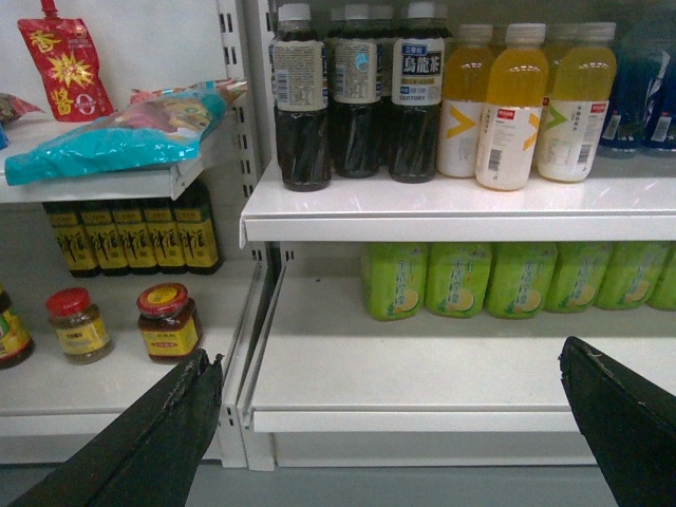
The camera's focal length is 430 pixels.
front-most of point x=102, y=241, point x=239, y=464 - Point x=239, y=464
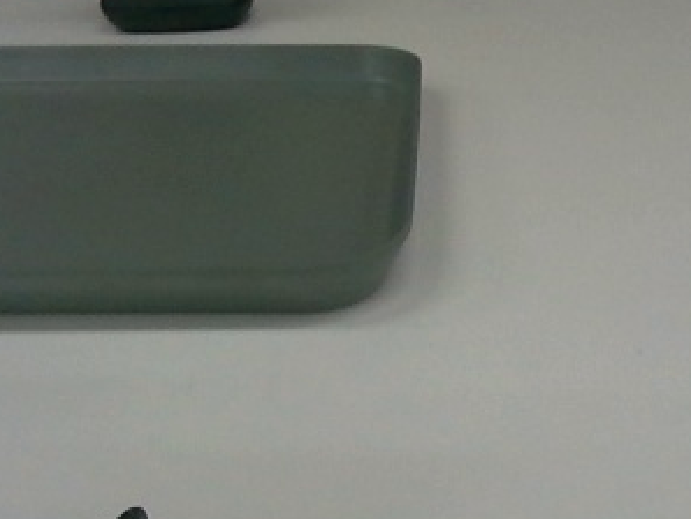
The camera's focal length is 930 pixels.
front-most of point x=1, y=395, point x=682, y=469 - Point x=682, y=469
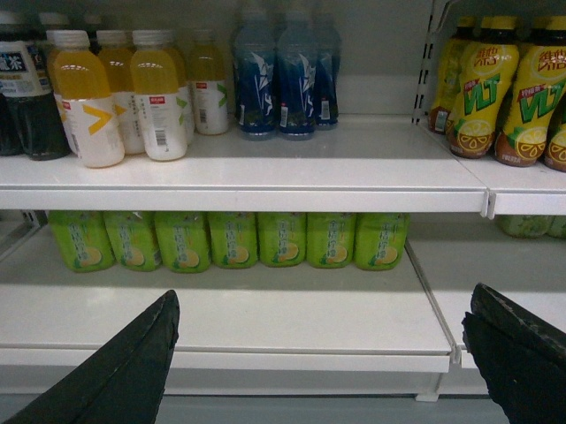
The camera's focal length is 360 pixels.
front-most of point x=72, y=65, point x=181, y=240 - Point x=72, y=65
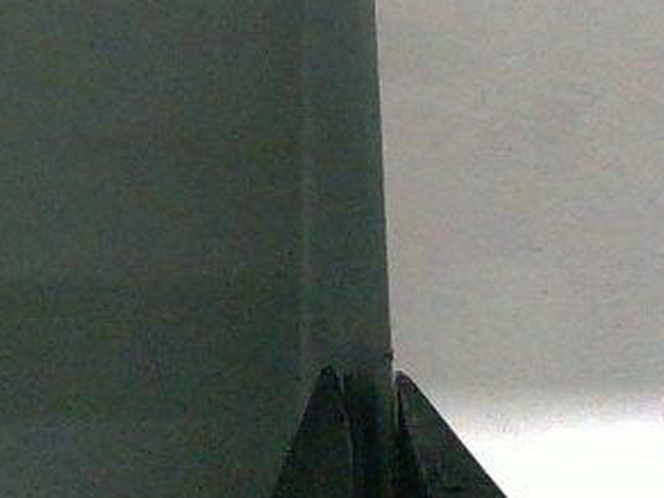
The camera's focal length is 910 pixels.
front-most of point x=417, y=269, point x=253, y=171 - Point x=253, y=171
